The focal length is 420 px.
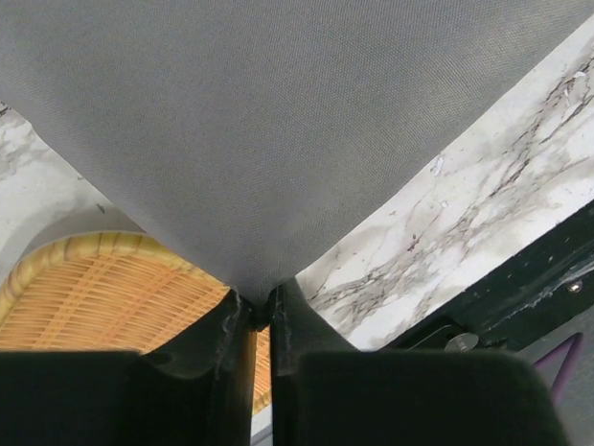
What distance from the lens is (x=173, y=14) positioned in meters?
0.148

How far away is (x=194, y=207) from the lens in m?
0.152

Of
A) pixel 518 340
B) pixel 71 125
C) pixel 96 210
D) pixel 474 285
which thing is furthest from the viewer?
pixel 518 340

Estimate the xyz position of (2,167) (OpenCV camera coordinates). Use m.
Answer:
(-0.137, -0.026, 0.189)

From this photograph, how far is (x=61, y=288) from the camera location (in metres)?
0.214

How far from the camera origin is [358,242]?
0.865 ft

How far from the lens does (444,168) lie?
240mm

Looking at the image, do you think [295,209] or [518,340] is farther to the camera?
[518,340]

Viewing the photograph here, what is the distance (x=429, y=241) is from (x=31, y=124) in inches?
9.16

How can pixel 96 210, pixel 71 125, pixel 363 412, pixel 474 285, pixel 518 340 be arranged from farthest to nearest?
pixel 518 340 → pixel 474 285 → pixel 96 210 → pixel 71 125 → pixel 363 412

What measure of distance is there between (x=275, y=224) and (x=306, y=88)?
47 millimetres

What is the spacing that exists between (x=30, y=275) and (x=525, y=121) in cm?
27.1

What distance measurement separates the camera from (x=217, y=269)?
14.3cm

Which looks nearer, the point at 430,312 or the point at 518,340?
the point at 430,312

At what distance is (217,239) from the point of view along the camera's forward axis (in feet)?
0.481

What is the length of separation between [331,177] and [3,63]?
0.136 m

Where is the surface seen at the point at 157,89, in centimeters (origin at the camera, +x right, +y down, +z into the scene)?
(-5.2, -4.9, 15.2)

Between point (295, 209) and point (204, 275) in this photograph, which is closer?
point (295, 209)

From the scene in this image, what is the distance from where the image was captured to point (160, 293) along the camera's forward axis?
241 mm

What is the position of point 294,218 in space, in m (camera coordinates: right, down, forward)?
(-0.001, -0.002, 0.143)

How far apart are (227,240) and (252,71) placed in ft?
0.194

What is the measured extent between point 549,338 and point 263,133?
0.364 meters

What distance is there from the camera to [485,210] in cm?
26.7
